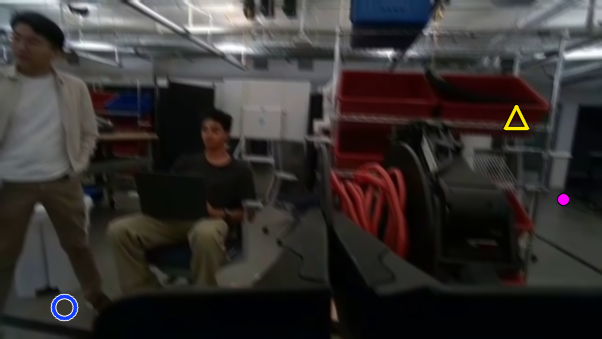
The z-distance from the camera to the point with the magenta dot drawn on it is 16.4 ft.
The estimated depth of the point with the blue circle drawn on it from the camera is 6.0 ft.
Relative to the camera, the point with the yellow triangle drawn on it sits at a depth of 5.2 ft.
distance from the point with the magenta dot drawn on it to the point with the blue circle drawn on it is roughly 21.7 ft
